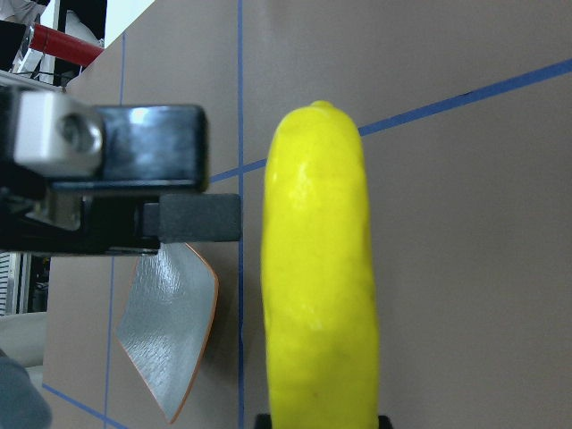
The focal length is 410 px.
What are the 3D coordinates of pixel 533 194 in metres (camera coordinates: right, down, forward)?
(0.187, -0.014, 0.311)

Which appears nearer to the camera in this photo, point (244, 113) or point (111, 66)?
point (244, 113)

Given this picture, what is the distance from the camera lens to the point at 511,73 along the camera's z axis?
33.1 centimetres

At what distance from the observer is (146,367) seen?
576 millimetres

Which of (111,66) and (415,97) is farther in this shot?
(111,66)

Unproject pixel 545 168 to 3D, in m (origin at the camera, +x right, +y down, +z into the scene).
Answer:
(0.194, -0.033, 0.307)

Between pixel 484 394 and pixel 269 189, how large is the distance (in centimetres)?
29.5

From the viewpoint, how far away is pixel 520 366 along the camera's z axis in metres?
0.30

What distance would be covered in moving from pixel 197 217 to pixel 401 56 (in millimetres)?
307

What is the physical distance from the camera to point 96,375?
0.83 metres

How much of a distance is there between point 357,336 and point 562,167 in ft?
0.89

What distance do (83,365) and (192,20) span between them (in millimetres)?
736

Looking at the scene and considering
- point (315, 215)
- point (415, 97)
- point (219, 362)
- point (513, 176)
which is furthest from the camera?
point (219, 362)

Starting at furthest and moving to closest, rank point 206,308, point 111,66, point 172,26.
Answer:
point 111,66
point 172,26
point 206,308

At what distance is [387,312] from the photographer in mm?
387

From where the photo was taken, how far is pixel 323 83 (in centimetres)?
47.4

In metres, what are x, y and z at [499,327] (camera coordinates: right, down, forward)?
(0.165, 0.089, 0.318)

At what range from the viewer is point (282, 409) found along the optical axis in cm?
11.3

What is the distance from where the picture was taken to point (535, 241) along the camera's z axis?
1.007 feet

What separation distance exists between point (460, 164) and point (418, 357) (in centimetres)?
17.2

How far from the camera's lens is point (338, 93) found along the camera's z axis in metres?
0.46

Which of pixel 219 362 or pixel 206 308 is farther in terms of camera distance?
pixel 219 362

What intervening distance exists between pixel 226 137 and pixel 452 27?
13.12 inches
